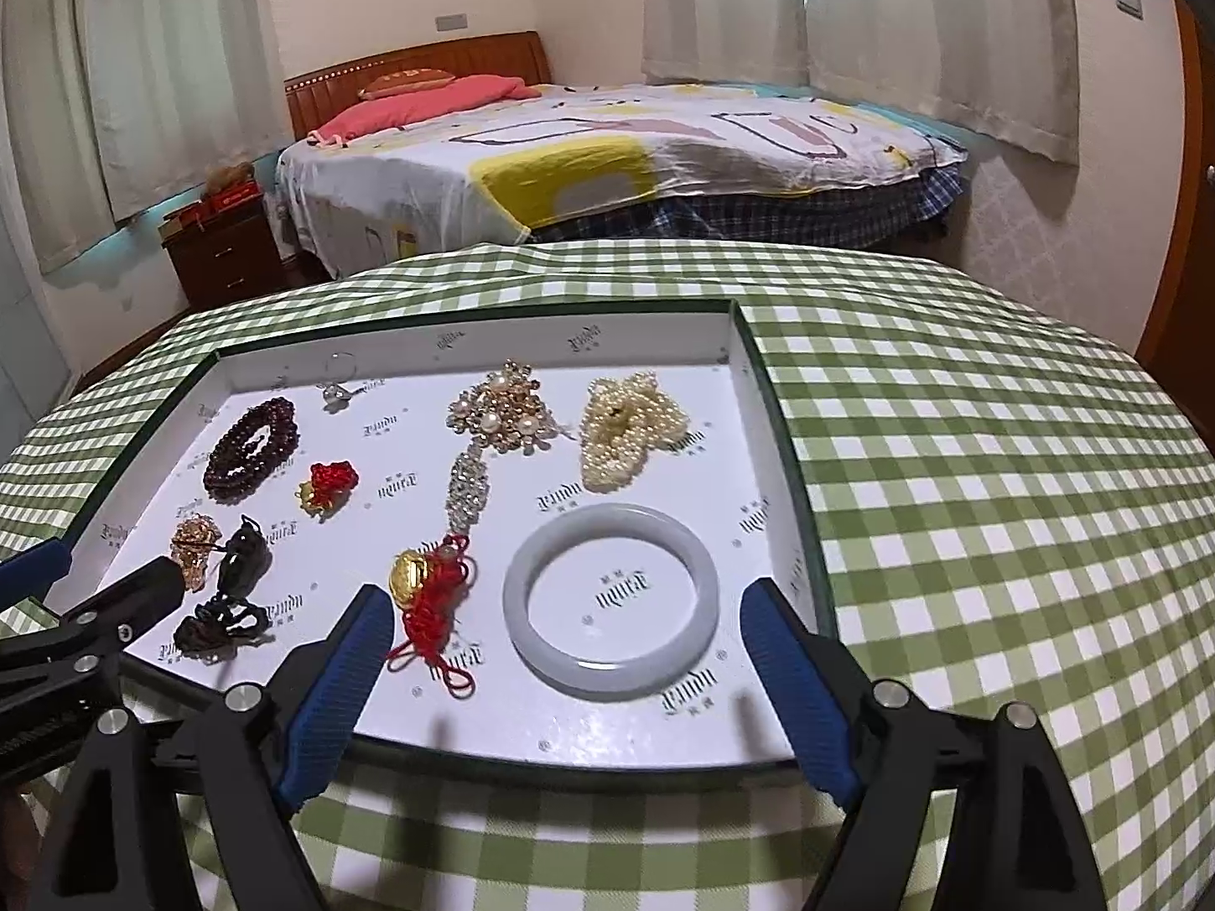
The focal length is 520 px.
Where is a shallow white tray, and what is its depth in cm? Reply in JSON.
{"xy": [610, 599], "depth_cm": 16.2}
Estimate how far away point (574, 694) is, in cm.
13.9
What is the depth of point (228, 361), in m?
0.287
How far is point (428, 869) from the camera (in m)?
0.102
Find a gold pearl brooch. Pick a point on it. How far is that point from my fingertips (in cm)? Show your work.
Where the fingertips would meet: pixel (568, 598), depth ≈ 12.9 cm
Gold pearl brooch: pixel (629, 421), depth ≈ 20.8 cm
Forward = object depth − fingertip depth = 20.8 − 12.9 = 7.9 cm
Right of the fingertips ≈ 2.5 cm
Down from the fingertips ≈ -5.1 cm
Distance = √(forward² + right² + down²) = √(7.9² + 2.5² + (-5.1)²) = 9.7 cm
